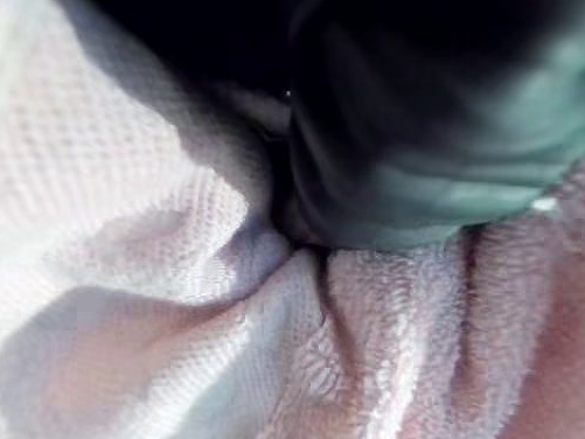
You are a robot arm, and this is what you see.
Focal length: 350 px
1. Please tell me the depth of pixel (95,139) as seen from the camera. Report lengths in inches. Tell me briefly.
2.9 inches.
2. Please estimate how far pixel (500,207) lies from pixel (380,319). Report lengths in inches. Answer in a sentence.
It's about 1.3 inches.
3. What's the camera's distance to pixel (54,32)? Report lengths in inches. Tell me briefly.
Approximately 2.6 inches.
